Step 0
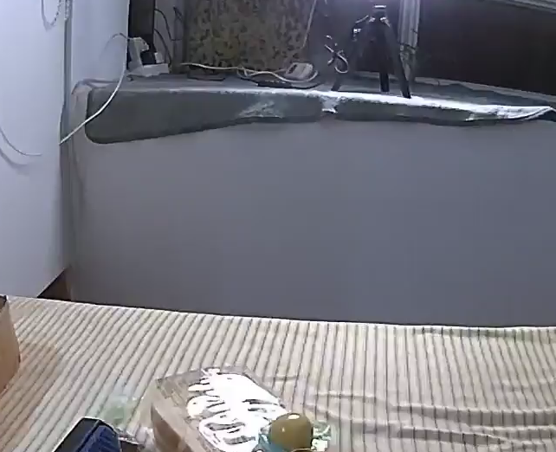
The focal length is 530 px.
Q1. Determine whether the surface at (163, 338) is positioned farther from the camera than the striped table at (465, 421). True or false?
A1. True

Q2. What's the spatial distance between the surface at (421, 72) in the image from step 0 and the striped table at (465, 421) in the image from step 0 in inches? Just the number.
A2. 53.8

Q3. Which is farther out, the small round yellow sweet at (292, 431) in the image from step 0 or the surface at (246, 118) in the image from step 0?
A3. surface at (246, 118) in the image from step 0

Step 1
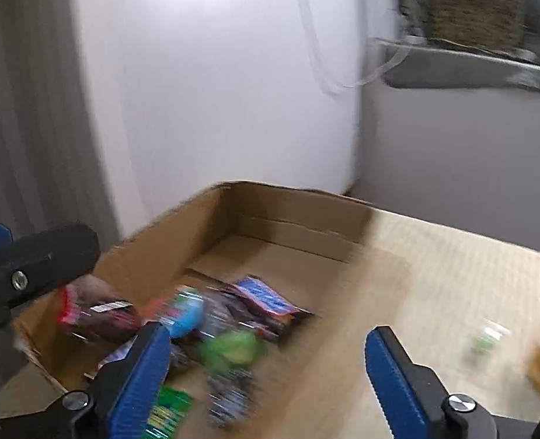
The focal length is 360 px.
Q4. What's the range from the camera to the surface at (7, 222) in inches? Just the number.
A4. 12.7

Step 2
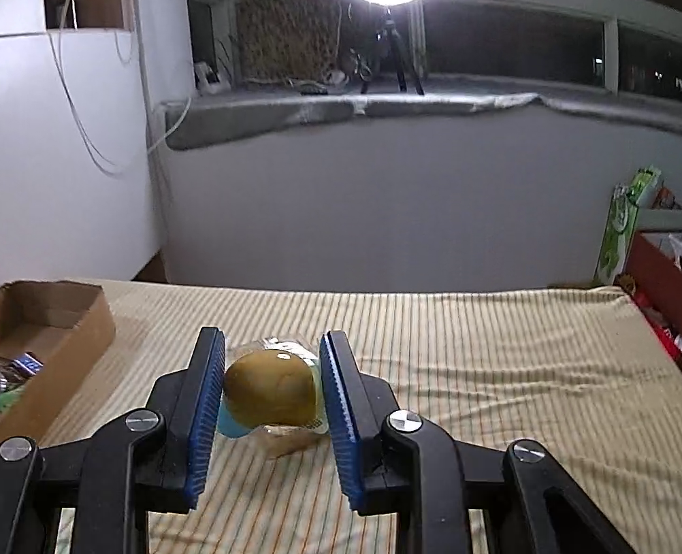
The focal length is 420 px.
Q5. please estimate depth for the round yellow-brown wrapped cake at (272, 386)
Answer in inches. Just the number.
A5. 4.1

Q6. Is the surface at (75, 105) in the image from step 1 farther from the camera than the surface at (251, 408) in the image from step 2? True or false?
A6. True

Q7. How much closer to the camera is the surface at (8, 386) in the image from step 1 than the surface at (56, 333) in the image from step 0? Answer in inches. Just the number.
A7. 10.5

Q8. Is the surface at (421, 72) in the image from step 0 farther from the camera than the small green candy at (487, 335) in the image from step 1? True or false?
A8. True

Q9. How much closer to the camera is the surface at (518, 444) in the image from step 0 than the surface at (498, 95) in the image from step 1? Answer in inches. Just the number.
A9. 10.1

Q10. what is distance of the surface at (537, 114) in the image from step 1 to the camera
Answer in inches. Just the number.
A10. 21.9

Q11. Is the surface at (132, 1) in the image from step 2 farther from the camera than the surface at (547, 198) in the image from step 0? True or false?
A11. False

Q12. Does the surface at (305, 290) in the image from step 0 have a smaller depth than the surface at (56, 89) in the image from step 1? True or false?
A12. False

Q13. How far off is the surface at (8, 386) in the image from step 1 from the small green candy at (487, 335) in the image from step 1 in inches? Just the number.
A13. 15.0

